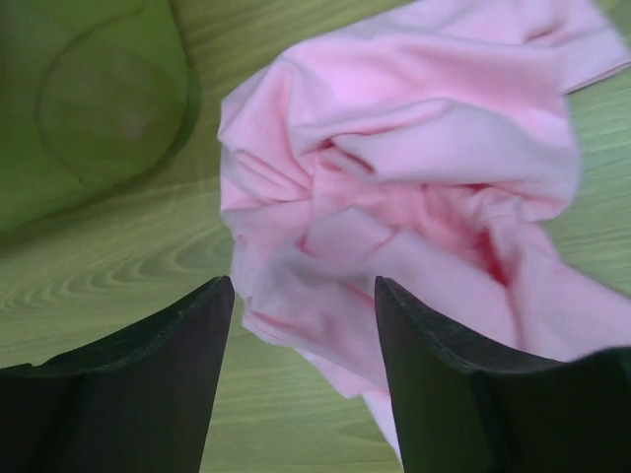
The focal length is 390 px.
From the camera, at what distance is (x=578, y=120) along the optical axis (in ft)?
0.696

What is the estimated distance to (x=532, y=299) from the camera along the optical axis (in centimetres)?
18.8

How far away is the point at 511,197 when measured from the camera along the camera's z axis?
0.196m

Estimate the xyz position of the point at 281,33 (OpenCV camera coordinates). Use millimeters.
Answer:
(-24, -138, 252)

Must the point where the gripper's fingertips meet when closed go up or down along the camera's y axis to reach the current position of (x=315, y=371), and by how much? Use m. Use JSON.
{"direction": "down", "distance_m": 0.075}

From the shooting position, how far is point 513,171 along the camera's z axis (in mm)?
186

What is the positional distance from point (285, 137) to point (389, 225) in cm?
7.7

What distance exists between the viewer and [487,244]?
20.2 cm

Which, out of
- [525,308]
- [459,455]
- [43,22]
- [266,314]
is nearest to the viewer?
[459,455]

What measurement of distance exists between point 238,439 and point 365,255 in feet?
0.635

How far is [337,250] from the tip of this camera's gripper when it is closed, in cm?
5.9

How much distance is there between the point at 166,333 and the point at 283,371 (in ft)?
0.665

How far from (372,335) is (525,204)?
0.348ft

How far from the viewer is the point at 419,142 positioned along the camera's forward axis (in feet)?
0.598

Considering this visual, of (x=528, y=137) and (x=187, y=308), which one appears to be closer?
(x=187, y=308)

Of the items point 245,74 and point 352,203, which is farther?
point 245,74

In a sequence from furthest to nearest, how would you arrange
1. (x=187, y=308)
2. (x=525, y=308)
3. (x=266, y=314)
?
(x=266, y=314) → (x=525, y=308) → (x=187, y=308)

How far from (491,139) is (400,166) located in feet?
0.147

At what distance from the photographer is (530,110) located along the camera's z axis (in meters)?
0.207

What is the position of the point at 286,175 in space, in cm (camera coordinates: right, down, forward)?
(-1.9, -3.9, 22.5)

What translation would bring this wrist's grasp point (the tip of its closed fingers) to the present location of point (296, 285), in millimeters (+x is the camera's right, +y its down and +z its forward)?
(-6, 7, 61)

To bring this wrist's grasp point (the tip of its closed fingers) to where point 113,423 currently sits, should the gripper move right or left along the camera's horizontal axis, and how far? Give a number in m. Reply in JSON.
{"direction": "left", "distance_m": 0.028}

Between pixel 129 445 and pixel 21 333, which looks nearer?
pixel 129 445

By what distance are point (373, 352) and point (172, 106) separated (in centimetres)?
18.7

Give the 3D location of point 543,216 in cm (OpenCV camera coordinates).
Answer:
(12.1, -1.4, 20.5)

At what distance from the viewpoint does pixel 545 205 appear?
202 millimetres

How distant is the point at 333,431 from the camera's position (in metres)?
0.273
